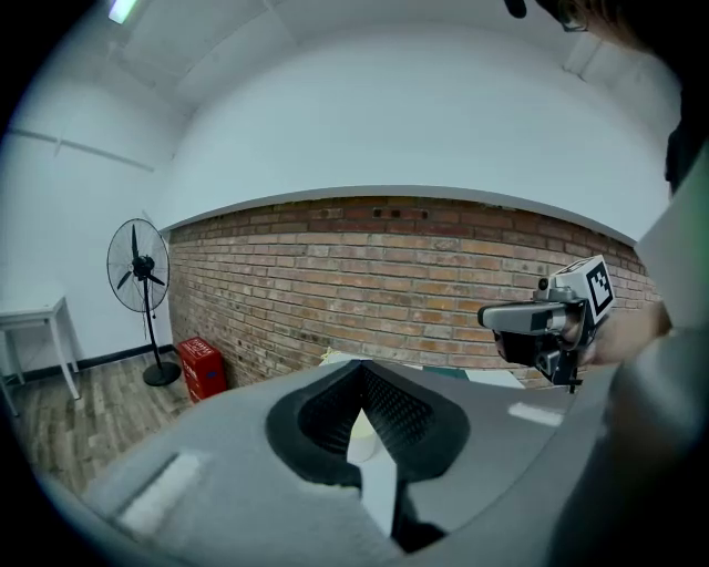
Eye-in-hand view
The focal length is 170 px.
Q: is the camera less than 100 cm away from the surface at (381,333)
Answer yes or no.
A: yes
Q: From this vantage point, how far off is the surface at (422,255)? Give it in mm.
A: 626
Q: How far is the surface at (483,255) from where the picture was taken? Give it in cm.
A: 56.1
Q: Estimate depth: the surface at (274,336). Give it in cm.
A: 82.4
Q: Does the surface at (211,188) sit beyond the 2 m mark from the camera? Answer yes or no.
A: no
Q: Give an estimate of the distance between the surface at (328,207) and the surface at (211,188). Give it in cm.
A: 84.5
